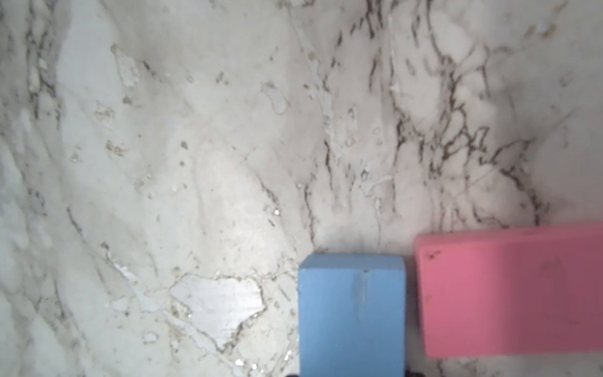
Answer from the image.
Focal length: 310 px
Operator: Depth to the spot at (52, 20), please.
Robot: 11.6 cm
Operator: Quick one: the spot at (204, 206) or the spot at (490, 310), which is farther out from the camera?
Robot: the spot at (204, 206)
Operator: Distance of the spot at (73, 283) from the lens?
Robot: 11.8 cm
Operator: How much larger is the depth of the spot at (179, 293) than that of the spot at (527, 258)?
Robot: 3.9 cm
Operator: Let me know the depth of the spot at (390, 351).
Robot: 7.8 cm
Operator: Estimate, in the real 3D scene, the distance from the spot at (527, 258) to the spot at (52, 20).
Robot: 15.5 cm
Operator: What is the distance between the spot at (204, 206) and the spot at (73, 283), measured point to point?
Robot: 5.5 cm
